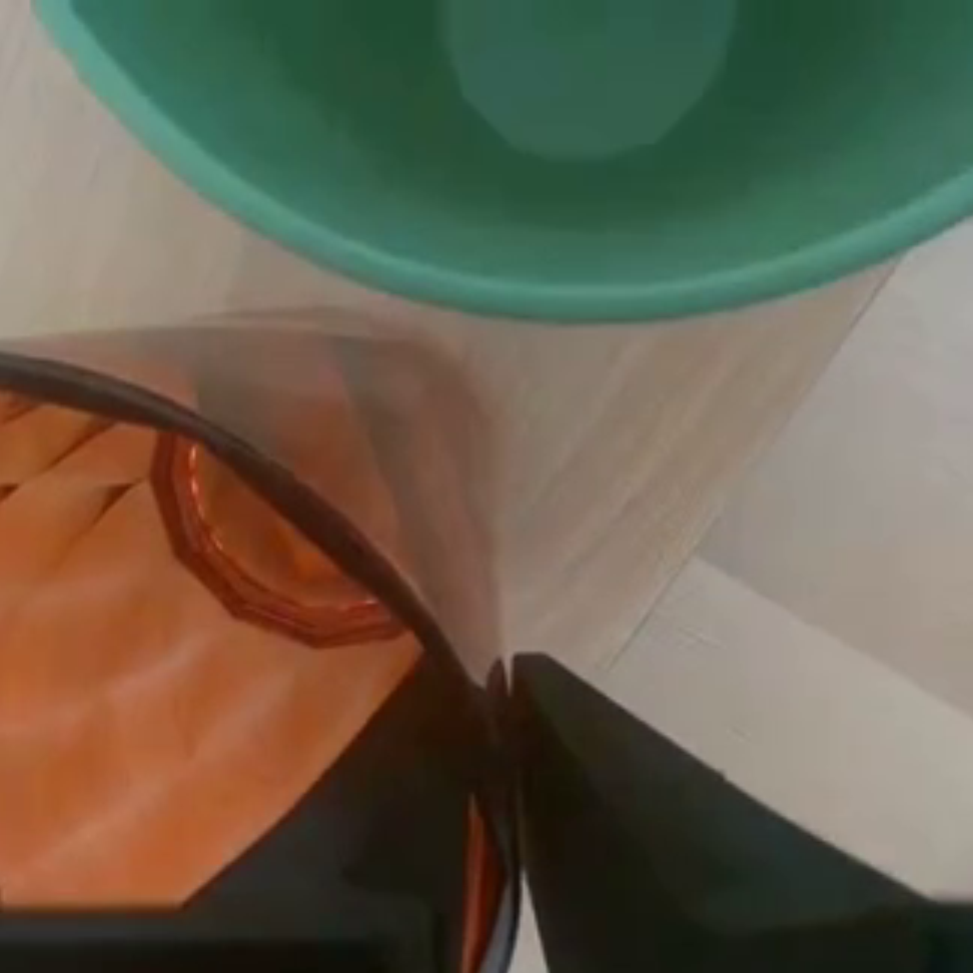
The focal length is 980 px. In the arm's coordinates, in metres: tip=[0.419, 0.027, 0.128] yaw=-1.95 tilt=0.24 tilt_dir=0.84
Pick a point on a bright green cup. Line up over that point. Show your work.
Bright green cup: pixel (623, 151)
Going straight down, the gripper lands at: (570, 517)
Offset right in the image ~ 0.006 m
Offset up in the image ~ 0.068 m
Image right, in the arm's axes = (cos(yaw), sin(yaw)) = (cos(-1.95), sin(-1.95)) = (-0.370, -0.929)
Image up, in the arm's axes = (-sin(yaw), cos(yaw)) = (0.929, -0.370)
Move = offset right * image right + offset up * image up = 0.006 * (-0.370, -0.929) + 0.068 * (0.929, -0.370) = (0.061, -0.031) m
Target = tip + move = (0.419, 0.027) + (0.061, -0.031) = (0.480, -0.004) m
Distance to move = sqrt(0.061**2 + (-0.031)**2) = 0.068 m
Lined up before the move (within 0.02 m)? 0.068 >= 0.02, so no
